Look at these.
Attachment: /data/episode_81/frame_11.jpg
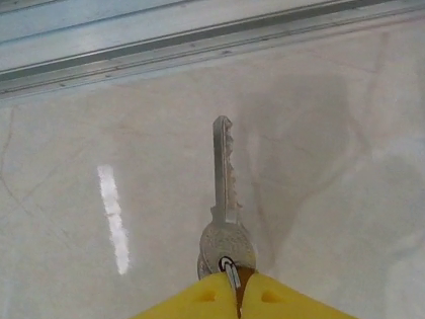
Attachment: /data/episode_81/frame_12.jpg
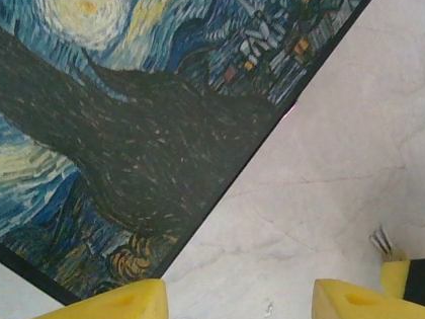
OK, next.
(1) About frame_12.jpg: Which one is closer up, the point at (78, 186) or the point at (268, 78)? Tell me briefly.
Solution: It's the point at (78, 186).
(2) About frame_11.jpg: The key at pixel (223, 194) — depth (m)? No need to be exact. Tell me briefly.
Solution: Depth: 0.11 metres.
